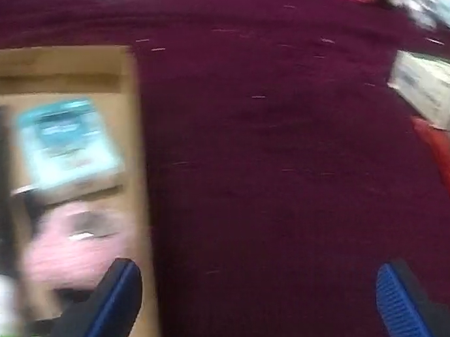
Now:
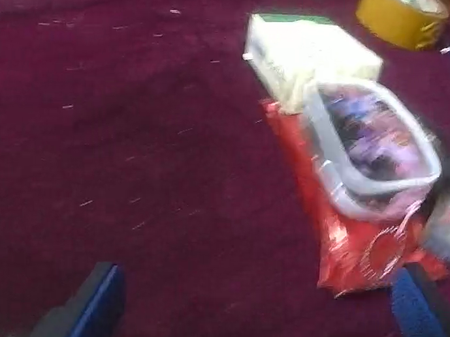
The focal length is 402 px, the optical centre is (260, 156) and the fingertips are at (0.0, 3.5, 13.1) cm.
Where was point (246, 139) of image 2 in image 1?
[403, 144]
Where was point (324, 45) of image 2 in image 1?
out of view
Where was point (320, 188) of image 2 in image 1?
out of view
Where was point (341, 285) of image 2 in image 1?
out of view
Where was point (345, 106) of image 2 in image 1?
out of view
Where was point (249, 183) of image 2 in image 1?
[411, 175]
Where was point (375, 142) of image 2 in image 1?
out of view
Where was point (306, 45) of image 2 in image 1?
out of view
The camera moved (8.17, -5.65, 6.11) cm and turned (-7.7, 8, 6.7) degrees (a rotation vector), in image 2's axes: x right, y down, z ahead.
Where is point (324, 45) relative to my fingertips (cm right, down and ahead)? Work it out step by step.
Match in image 1: out of view, so can't triangulate
Estimated depth ≈ 29.3 cm
Right of the camera ≈ 4.9 cm
Down from the camera ≈ -8.4 cm
From the fingertips = (right, down, depth) - fingertips = (4.9, -8.4, 29.3) - (0.0, 3.5, 13.1) = (4.9, -11.9, 16.2) cm
Between the fingers? no
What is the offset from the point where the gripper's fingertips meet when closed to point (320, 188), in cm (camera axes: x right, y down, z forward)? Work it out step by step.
Match in image 1: out of view, so can't triangulate
Estimated depth ≈ 23.7 cm
Right of the camera = (x - centre x) · depth / focal length = (320 - 260) · 23.7 / 402 = 3.5 cm
Down from the camera = (y - centre y) · depth / focal length = (188 - 156) · 23.7 / 402 = 1.9 cm
From the fingertips = (right, down, depth) - fingertips = (3.5, 1.9, 23.7) - (0.0, 3.5, 13.1) = (3.5, -1.6, 10.6) cm
Between the fingers? no
